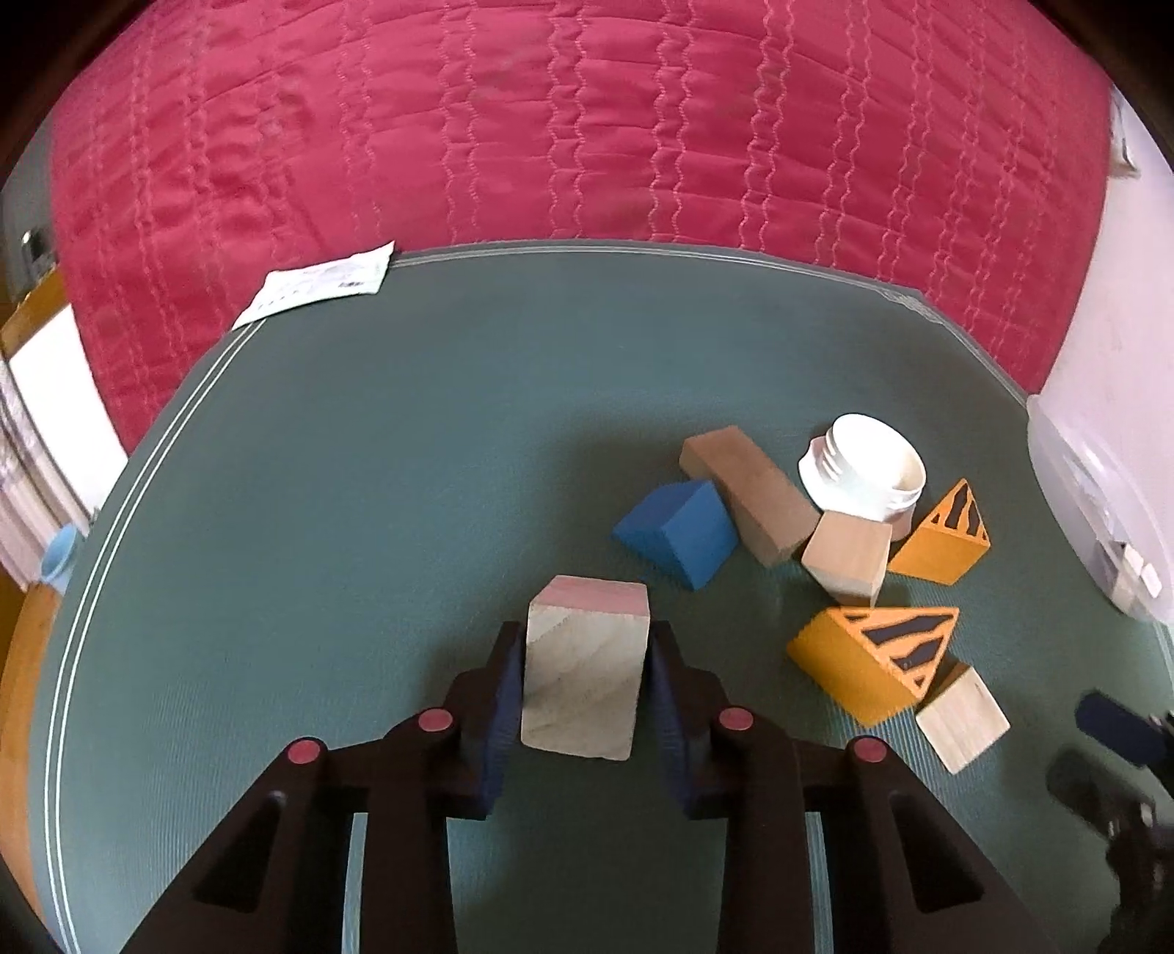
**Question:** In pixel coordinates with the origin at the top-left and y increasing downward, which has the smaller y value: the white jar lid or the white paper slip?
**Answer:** the white paper slip

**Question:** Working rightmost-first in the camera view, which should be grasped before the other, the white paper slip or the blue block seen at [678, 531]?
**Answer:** the blue block

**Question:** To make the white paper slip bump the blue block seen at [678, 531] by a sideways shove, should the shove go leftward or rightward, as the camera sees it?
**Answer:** rightward

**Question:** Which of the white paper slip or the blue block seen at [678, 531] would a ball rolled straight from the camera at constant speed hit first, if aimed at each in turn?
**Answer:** the blue block

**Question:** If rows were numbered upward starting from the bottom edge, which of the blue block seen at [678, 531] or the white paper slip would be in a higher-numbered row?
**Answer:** the white paper slip

